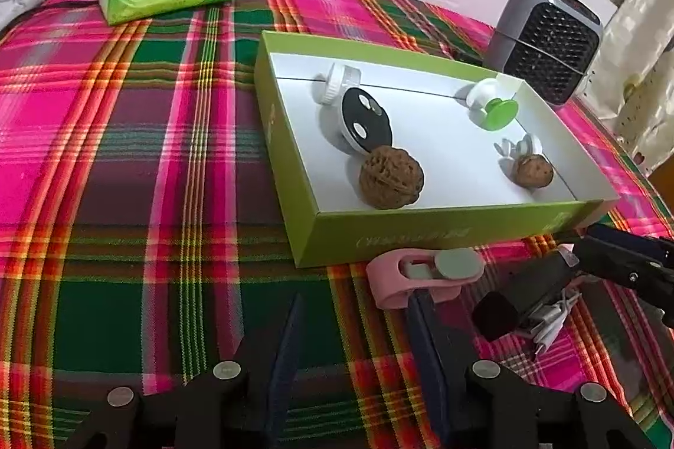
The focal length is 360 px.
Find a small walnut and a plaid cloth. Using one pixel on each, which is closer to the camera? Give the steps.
Small walnut: pixel (392, 177), depth: about 16.5 cm
Plaid cloth: pixel (84, 233), depth: about 12.2 cm
Compare the depths: 12.2 < 16.5
Closer: plaid cloth
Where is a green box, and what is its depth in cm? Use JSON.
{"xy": [359, 233], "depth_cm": 13.8}
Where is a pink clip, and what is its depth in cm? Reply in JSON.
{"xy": [392, 287], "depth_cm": 13.5}
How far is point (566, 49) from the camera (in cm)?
30.1
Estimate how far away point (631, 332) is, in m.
0.187
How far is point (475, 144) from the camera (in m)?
0.255
